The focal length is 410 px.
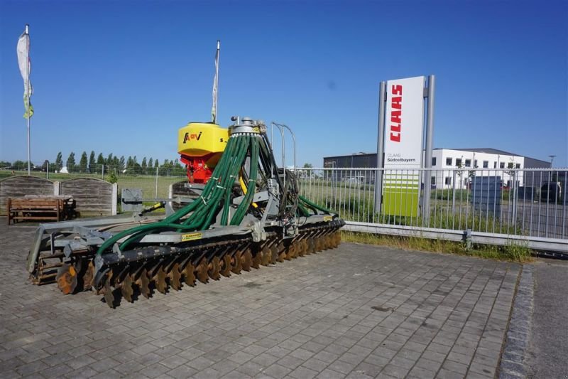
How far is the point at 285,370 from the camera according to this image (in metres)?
3.41

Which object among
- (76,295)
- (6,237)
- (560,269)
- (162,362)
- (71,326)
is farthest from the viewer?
(6,237)

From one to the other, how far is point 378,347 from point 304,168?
7.29 meters

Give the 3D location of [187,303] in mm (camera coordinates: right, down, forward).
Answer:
(-1204, 1420, 5074)

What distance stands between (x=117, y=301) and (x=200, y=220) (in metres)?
1.57

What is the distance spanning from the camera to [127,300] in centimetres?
496

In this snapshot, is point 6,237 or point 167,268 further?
point 6,237

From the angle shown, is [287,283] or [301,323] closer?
[301,323]

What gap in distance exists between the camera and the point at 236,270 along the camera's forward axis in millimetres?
6438

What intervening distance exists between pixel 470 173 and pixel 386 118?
8.50ft

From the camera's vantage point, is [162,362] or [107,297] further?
[107,297]

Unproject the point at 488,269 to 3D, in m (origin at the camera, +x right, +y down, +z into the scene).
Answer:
(3.69, 1.44, 7.36)

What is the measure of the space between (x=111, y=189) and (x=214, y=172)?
26.7 feet

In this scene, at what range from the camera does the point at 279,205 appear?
24.0 ft

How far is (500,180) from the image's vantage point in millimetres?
8742

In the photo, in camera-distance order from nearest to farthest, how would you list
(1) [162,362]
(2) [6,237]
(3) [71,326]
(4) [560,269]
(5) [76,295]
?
(1) [162,362] → (3) [71,326] → (5) [76,295] → (4) [560,269] → (2) [6,237]

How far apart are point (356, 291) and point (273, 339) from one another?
2.08 meters

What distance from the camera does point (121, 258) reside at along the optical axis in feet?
15.4

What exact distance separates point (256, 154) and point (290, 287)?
2435 millimetres

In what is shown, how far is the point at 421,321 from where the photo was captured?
4.68 meters

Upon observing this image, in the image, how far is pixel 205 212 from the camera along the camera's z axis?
616 cm

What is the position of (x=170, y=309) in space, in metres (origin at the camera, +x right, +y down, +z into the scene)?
(-1.35, 1.43, 4.86)

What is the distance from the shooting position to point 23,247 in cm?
828
